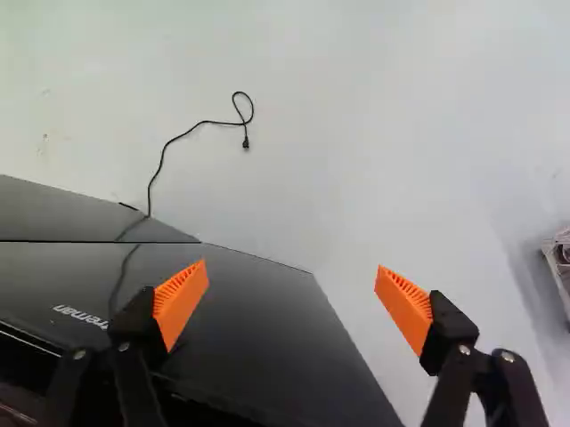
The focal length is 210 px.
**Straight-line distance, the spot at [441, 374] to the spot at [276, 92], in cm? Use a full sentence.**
The distance separating the spot at [441, 374] and the spot at [276, 92] is roughly 114.2 cm.

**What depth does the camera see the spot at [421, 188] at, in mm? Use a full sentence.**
The spot at [421, 188] lies at roughly 956 mm from the camera.

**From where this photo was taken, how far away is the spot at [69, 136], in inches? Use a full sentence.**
The spot at [69, 136] lies at roughly 38.0 in from the camera.

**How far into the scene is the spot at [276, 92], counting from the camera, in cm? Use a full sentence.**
The spot at [276, 92] appears at a camera distance of 99.9 cm.

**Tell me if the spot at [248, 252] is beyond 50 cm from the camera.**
Yes.

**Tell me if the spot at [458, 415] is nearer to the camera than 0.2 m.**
Yes.

